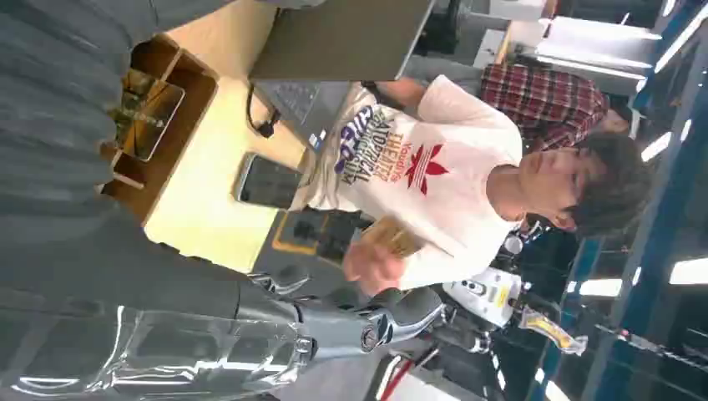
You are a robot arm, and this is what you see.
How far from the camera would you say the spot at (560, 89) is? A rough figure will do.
199 cm
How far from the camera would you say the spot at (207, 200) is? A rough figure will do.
49 cm
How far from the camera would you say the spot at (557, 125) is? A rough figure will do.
197 cm
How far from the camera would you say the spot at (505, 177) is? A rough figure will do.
80 cm
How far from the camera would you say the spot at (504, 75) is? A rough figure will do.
208 cm
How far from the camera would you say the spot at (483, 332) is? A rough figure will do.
193 cm
